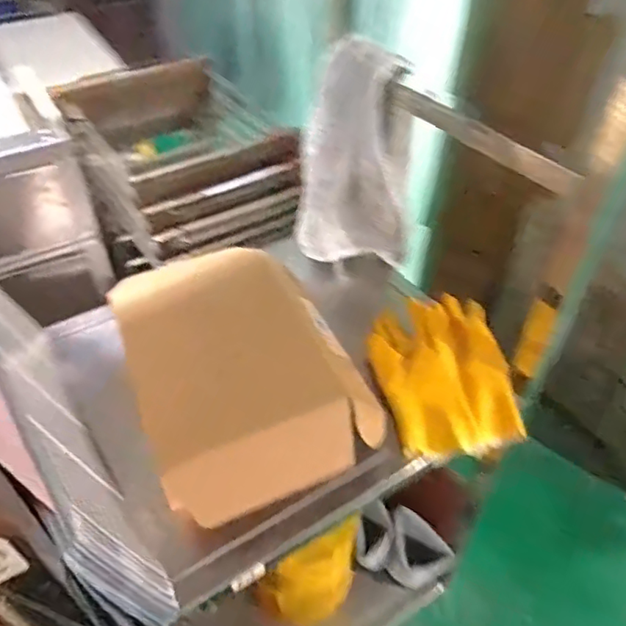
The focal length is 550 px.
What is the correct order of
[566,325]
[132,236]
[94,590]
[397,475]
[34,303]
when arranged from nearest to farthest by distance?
[94,590]
[397,475]
[34,303]
[132,236]
[566,325]

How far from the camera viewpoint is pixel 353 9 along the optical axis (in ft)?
5.583

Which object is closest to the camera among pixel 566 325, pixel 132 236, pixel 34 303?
pixel 34 303

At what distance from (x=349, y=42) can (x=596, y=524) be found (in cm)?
147.7

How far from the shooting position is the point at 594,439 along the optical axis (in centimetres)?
157.4

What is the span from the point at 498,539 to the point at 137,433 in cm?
129.3

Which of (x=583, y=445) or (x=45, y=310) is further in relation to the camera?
(x=583, y=445)

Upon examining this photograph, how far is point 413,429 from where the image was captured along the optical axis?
30.79 inches

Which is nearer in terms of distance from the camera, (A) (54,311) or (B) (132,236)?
(A) (54,311)

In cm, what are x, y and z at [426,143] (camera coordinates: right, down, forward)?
(34.5, -51.5, 167.7)

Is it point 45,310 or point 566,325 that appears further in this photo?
point 566,325

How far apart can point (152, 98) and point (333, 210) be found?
84.6cm

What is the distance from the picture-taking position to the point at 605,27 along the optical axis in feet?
4.262

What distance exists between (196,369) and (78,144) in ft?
2.477

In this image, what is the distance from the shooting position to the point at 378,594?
4.244 ft

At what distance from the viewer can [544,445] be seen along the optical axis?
1.678 meters

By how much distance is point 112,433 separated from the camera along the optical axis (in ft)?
2.720

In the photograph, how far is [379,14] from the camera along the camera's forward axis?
5.452ft

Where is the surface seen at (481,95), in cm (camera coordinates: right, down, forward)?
(46.5, -60.1, 152.1)

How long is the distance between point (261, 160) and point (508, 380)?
676 millimetres

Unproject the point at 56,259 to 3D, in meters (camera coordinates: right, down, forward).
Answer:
(-0.458, -0.095, 0.984)

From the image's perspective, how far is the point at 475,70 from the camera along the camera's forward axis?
5.005 ft

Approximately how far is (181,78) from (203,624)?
134.7 centimetres
